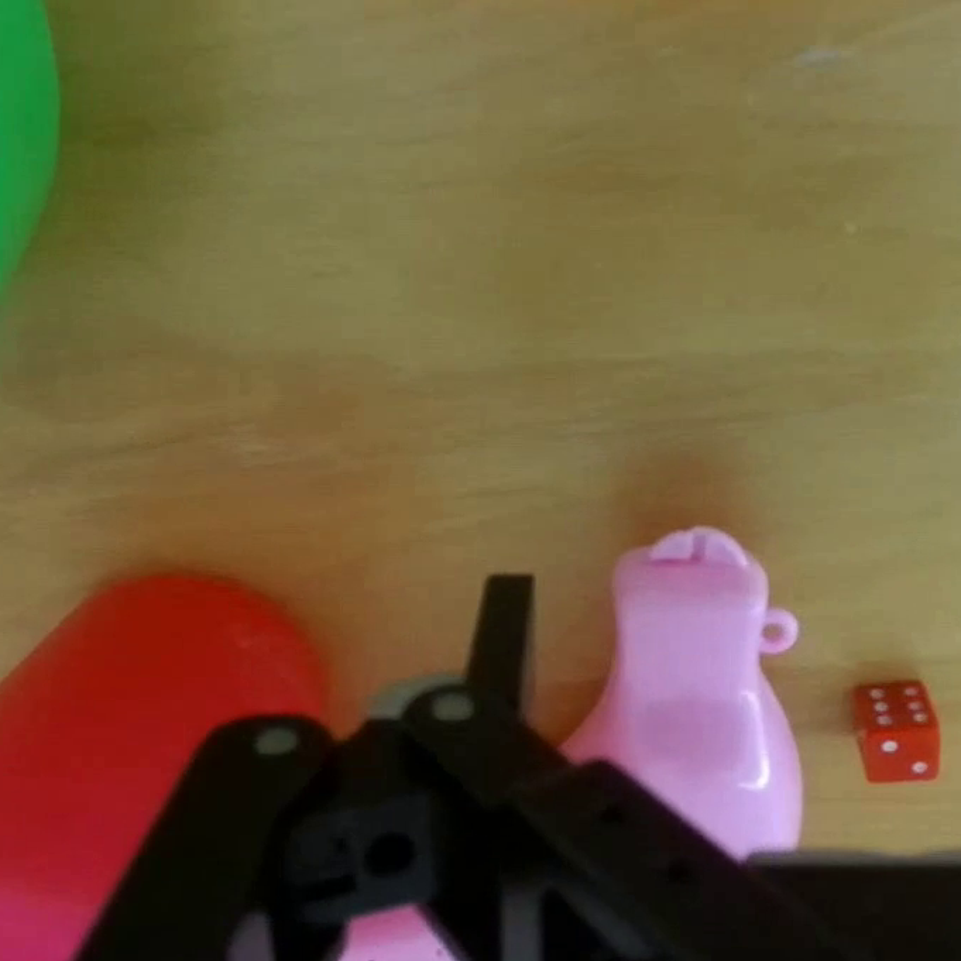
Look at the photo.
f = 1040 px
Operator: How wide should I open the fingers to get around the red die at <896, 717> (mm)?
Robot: About 17 mm.
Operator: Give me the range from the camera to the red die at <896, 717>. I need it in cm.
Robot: Close to 22 cm.
